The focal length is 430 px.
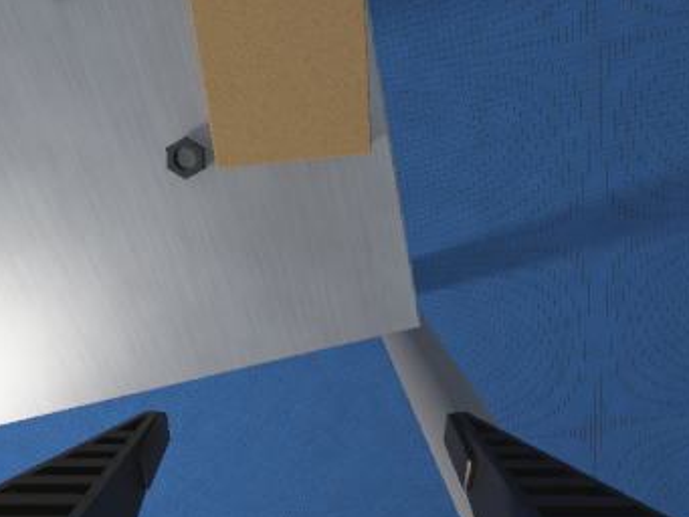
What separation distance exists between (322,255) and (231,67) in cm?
11.7

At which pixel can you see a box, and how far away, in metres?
(281, 45), 0.206 metres

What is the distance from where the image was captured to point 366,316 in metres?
0.288

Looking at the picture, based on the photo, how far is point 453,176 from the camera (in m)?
1.009

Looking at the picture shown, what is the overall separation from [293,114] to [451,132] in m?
0.829

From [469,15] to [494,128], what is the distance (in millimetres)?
227

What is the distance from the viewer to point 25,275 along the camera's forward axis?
0.826 feet

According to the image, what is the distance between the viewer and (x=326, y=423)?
1.164m

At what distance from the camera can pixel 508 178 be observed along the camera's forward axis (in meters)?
1.026

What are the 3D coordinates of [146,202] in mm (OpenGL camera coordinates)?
(-117, 32, -249)

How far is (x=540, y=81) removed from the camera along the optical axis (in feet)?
3.194

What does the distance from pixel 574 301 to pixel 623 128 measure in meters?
0.414

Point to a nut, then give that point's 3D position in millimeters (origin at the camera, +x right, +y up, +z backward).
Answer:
(174,162), at (-95, 52, -237)

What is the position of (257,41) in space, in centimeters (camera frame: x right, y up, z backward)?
(-4.1, 9.9, -20.4)

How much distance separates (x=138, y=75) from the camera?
0.230 meters

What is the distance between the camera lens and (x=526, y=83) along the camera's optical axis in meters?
0.971
